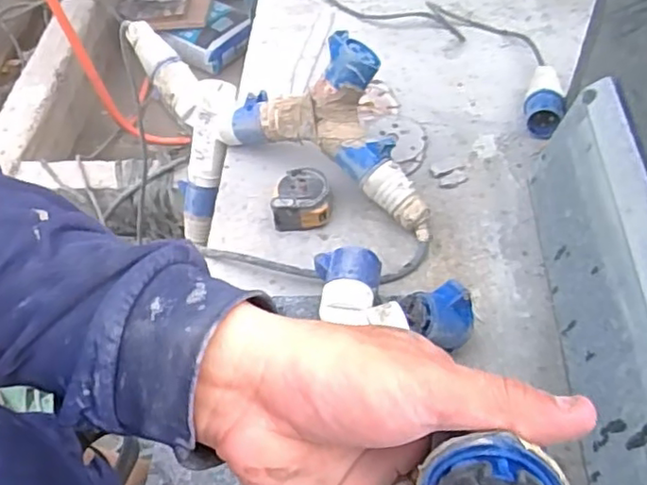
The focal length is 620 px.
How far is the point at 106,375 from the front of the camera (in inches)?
9.48

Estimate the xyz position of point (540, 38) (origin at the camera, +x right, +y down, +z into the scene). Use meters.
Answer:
(0.325, -0.306, 0.935)

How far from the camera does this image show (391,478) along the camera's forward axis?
0.247m

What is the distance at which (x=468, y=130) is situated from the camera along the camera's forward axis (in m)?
0.809

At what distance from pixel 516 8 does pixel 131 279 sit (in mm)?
913

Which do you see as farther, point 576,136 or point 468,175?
point 468,175

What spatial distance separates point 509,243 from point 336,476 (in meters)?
0.504

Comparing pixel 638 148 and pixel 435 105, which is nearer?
pixel 638 148

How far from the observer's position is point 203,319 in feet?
0.746

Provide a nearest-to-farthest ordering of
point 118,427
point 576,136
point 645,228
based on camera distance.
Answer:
point 118,427, point 645,228, point 576,136

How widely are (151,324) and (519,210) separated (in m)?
0.566

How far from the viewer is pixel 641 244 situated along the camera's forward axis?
0.516 m

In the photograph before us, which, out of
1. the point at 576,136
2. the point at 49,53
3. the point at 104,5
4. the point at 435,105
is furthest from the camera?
the point at 104,5

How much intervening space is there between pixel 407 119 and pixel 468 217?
0.179 metres

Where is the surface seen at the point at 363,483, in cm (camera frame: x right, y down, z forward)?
(1.5, 9.4, 24.3)

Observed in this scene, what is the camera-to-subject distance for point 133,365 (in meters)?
0.238

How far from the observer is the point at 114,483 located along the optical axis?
0.459m

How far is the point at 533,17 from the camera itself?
3.171 feet

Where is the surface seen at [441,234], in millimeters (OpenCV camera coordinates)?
(134, -9, 707)

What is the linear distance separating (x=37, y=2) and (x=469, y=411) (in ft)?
7.204

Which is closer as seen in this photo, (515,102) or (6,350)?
(6,350)

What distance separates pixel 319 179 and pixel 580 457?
0.388m

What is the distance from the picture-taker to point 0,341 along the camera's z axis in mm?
261
